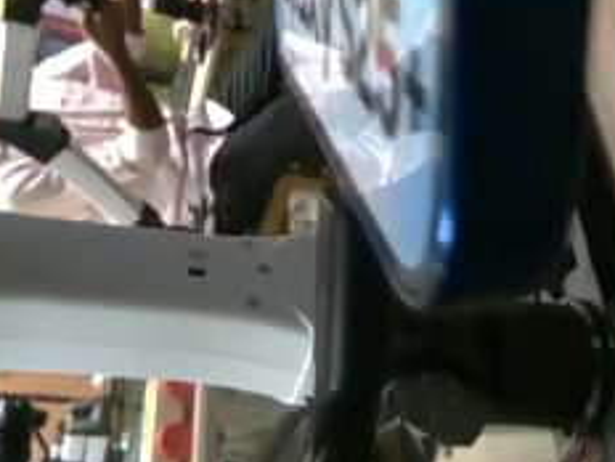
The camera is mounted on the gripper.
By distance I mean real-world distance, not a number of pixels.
range the spot at pixel [176, 38] to the spot at pixel [186, 46] = 6.4 cm
direct distance the spot at pixel [507, 6]–the spot at pixel [528, 216] = 1.1 cm
the spot at pixel [131, 293] ↔ the spot at pixel [91, 280] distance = 1.7 cm
depth reading for the spot at pixel [186, 46] = 231.8 cm
the spot at pixel [528, 216] camera depth = 4.3 cm
the spot at pixel [131, 293] depth estimate = 35.5 cm
